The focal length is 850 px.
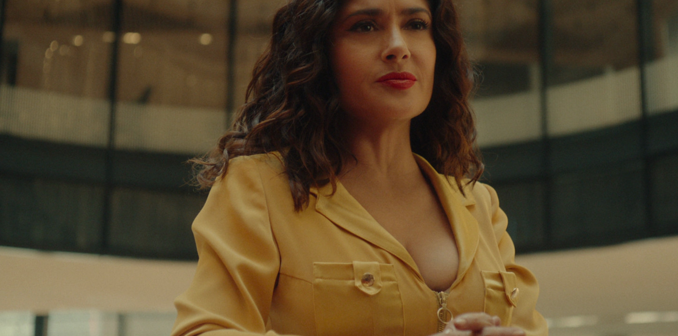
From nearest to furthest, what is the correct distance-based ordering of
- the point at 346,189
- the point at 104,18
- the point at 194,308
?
the point at 194,308, the point at 346,189, the point at 104,18

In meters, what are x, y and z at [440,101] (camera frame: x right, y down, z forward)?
(0.25, -0.17, 2.12)

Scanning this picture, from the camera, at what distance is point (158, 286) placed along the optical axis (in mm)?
11715

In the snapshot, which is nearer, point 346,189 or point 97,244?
point 346,189

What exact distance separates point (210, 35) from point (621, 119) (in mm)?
5313

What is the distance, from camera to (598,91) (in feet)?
31.8

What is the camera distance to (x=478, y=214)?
77.4 inches

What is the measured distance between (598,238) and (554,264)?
874 mm

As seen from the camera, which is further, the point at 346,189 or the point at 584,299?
the point at 584,299

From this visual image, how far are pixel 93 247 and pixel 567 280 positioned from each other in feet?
19.0

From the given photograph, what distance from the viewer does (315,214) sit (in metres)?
1.72

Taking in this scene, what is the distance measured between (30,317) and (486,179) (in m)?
8.36

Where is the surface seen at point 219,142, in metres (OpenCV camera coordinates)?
(-0.27, -0.06, 1.96)

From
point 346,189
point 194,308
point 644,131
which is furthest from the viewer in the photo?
point 644,131

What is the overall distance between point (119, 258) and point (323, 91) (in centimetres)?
873

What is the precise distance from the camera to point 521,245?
9632 millimetres

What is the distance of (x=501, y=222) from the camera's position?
6.73 feet

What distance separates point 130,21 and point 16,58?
1.49 m

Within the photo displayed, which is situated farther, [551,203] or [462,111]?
[551,203]

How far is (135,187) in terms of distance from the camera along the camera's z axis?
1033 cm

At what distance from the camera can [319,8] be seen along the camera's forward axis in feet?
6.12

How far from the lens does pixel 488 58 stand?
415 inches

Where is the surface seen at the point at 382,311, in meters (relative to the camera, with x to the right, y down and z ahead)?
(0.08, 0.27, 1.62)
